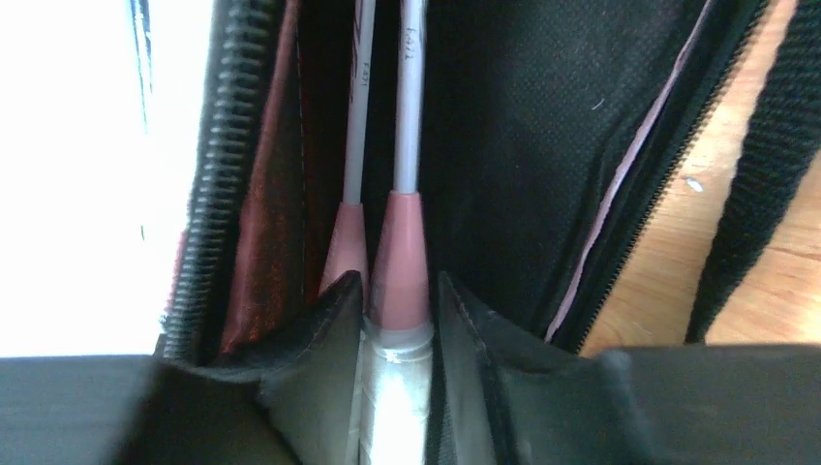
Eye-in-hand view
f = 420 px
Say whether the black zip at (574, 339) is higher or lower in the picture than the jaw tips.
lower
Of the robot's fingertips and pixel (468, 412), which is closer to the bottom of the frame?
pixel (468, 412)
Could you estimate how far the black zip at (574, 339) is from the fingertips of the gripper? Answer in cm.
6.4
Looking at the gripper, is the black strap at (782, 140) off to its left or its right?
right
